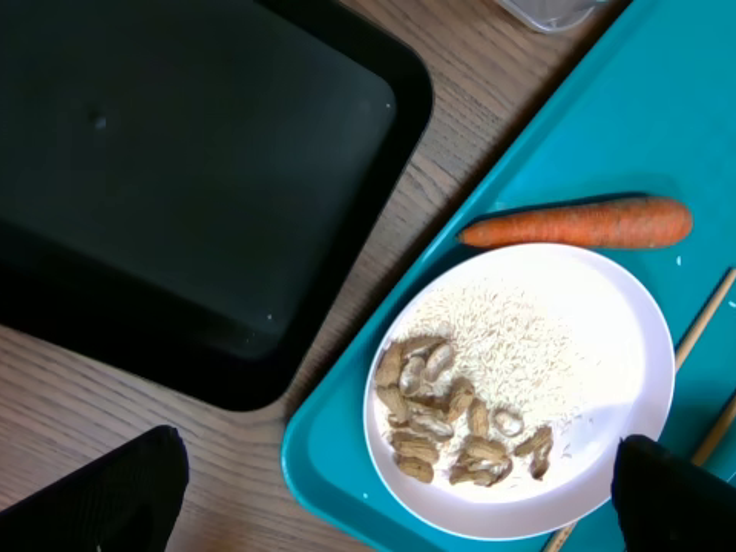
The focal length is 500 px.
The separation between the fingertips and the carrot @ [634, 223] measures 0.224 m.
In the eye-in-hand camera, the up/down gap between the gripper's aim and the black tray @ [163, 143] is 0.025 m up.
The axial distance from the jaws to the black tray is 0.173 m.
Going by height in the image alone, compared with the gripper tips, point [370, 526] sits lower.
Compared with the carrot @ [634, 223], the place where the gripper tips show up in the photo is lower.
